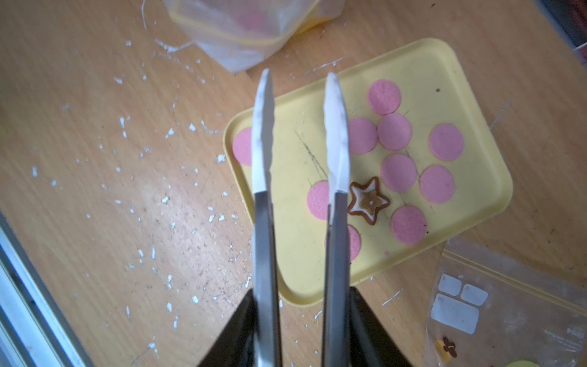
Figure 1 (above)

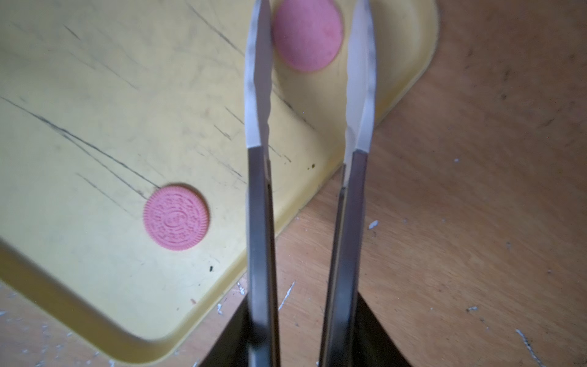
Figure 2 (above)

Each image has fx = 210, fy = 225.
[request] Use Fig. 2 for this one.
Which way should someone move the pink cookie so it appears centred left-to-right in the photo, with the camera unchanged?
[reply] Right
